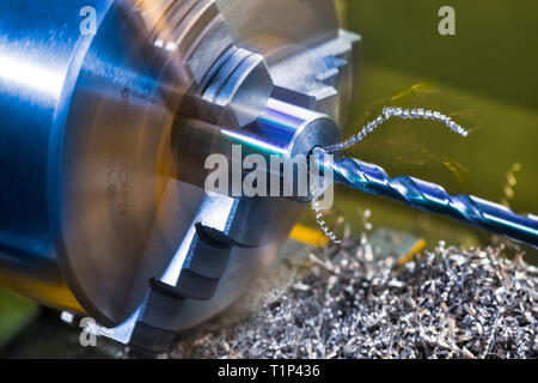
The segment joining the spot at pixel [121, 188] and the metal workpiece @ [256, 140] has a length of 6.2 centimeters.
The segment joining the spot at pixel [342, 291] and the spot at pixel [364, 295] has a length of 1.3 centimeters.
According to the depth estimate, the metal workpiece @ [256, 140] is 54.0 centimeters from the camera.
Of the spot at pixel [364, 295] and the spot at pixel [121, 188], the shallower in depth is the spot at pixel [121, 188].
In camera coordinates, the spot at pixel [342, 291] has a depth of 62.7 centimeters.
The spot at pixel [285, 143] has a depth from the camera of 53.3 centimeters.
